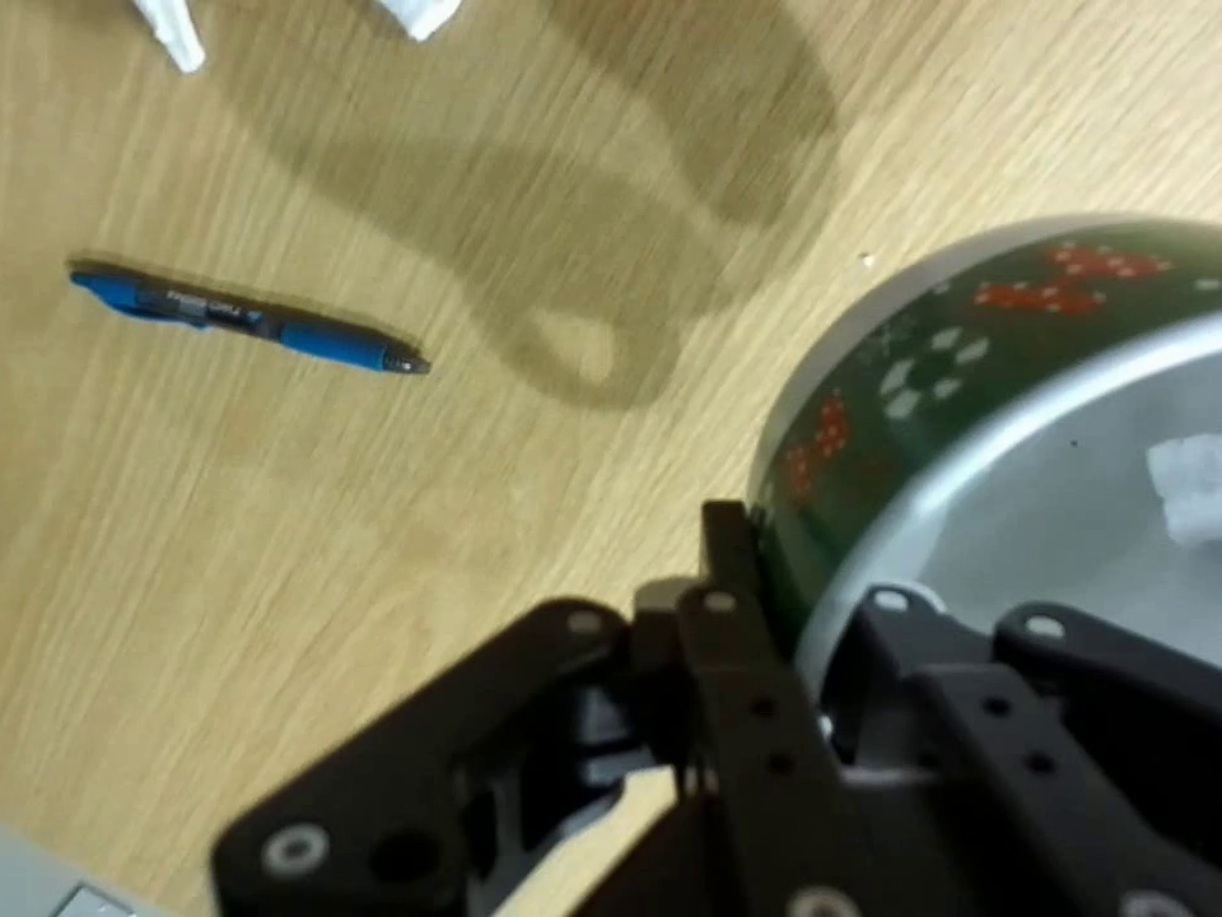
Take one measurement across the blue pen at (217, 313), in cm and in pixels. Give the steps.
Real size ≈ 14.1 cm
Edges: (68, 276), (429, 366)
Size in the image = √((429 − 68)² + (366 − 276)²) = 372 px
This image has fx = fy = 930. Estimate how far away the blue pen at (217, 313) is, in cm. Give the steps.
Depth = focal length × real size / size in the image = 930 × 14.1 / 372 = 35.2 cm
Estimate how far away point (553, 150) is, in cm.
28.5
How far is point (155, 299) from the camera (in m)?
0.340
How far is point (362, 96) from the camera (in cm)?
29.2
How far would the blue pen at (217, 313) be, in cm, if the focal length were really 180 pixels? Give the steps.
Depth = focal length × real size / size in the image = 180 × 14.1 / 372 = 6.8 cm
